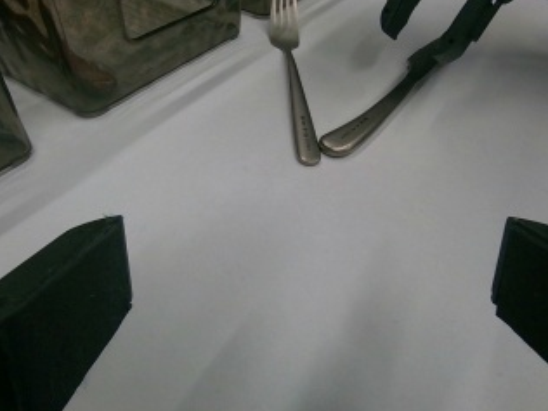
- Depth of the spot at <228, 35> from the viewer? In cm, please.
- The camera is 28.3cm from the spot at <228, 35>.
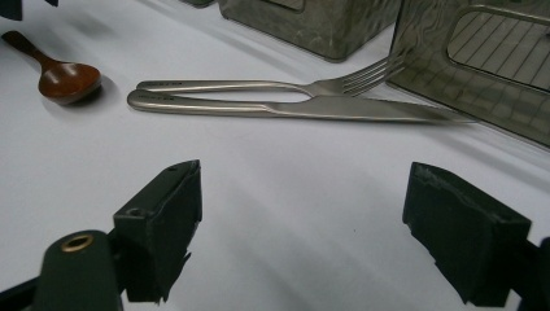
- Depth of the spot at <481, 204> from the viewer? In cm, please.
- The camera is 6.7cm from the spot at <481, 204>.
